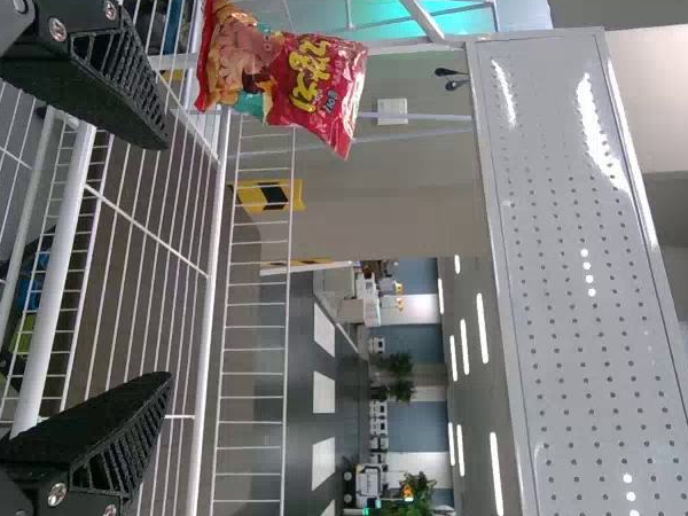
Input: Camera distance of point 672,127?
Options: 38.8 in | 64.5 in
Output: 64.5 in
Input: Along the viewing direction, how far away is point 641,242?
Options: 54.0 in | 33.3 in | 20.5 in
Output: 20.5 in
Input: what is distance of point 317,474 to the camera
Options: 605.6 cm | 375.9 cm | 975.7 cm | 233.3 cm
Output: 605.6 cm
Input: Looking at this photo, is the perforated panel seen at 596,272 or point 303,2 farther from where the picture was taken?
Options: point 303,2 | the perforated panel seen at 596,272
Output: point 303,2
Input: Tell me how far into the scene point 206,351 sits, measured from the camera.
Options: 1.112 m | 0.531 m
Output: 0.531 m
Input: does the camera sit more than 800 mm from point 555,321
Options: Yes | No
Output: No
